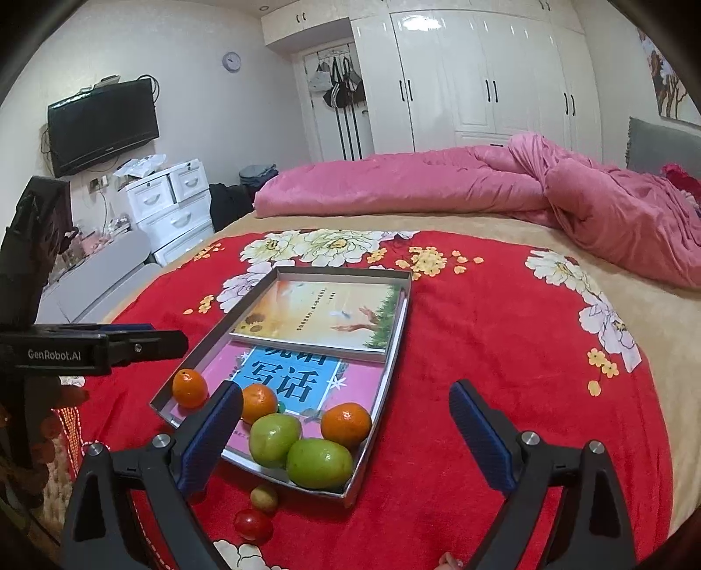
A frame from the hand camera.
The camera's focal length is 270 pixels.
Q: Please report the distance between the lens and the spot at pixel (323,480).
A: Its depth is about 0.145 m.
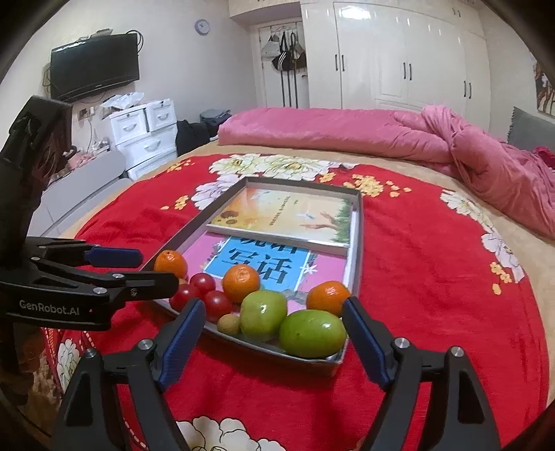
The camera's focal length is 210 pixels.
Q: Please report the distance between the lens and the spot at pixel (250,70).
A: Its depth is about 2.473 m.
